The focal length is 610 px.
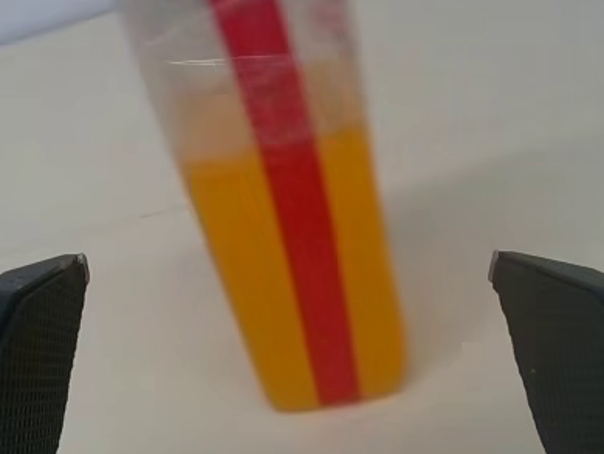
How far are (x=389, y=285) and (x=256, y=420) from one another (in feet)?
0.191

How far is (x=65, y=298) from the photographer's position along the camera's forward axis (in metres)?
0.091

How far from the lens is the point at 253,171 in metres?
0.134

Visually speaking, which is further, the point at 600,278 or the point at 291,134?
the point at 291,134

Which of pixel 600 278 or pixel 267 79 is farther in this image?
pixel 267 79

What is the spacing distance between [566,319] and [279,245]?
2.80 inches

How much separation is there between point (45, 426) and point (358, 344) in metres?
0.096

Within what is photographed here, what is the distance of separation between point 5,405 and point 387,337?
0.368ft

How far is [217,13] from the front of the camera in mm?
120

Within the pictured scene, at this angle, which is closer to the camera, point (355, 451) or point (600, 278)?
point (600, 278)

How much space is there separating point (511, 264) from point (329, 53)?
0.183ft

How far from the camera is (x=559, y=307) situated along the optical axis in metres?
0.087

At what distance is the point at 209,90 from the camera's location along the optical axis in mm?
127

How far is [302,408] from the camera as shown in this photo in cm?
17.2

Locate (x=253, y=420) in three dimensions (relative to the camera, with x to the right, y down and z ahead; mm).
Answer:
(-14, 56, 177)

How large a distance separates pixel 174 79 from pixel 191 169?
20mm

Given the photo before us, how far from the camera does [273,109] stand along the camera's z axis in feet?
0.422

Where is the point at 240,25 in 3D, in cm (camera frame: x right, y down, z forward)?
(-1.2, -4.0, 12.1)

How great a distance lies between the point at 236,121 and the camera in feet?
0.424

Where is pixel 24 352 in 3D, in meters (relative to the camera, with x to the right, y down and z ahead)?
(-0.034, 0.015, 0.071)

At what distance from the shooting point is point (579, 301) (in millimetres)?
82
